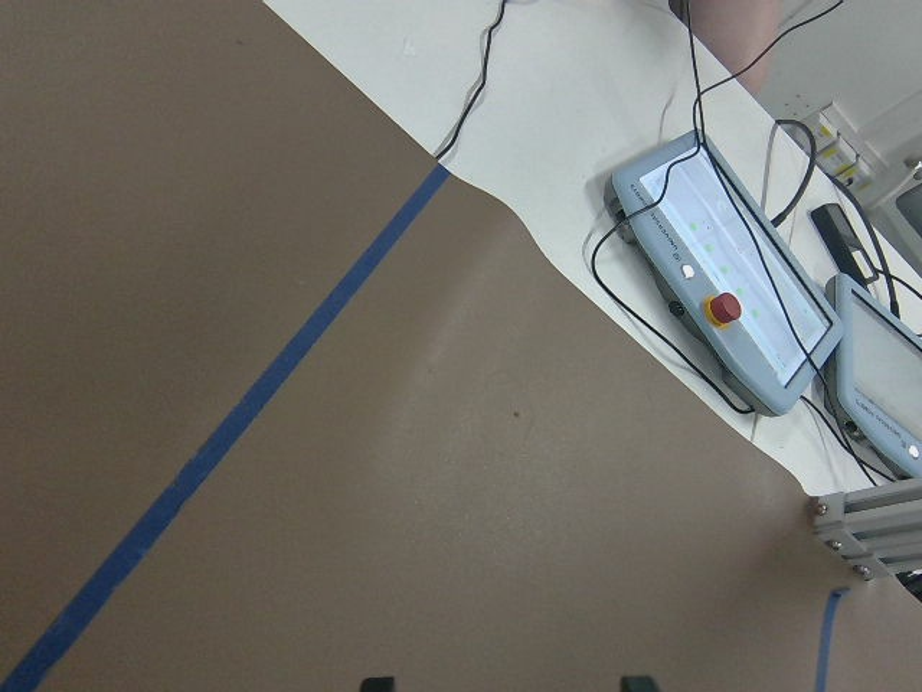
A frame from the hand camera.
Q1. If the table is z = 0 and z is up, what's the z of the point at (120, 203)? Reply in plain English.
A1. It's 0.000 meters up.

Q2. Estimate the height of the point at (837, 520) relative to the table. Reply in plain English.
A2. It's 0.021 meters up.

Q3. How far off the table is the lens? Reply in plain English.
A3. The camera is at 0.295 meters.

